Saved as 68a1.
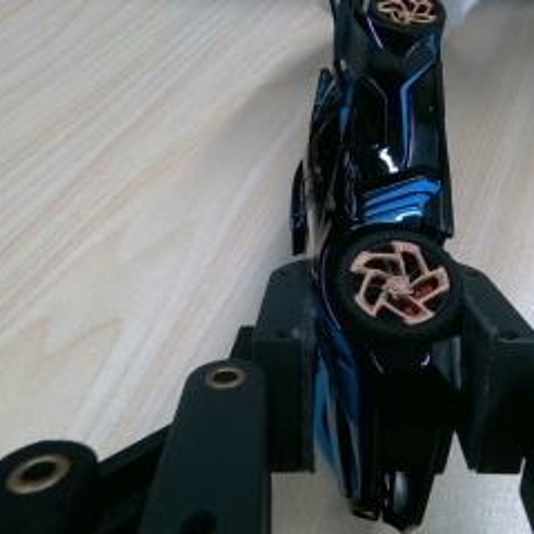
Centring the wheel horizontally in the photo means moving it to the left.
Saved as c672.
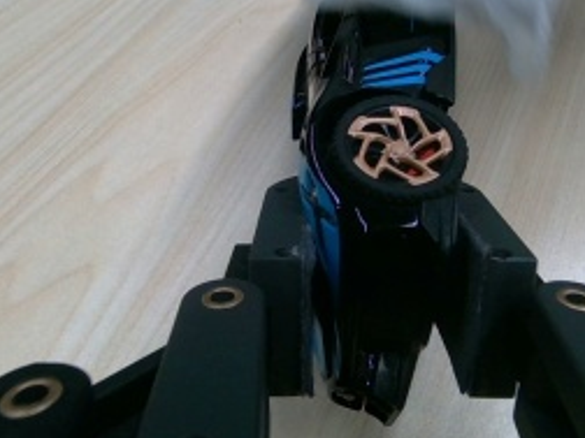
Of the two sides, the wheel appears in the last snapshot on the right.
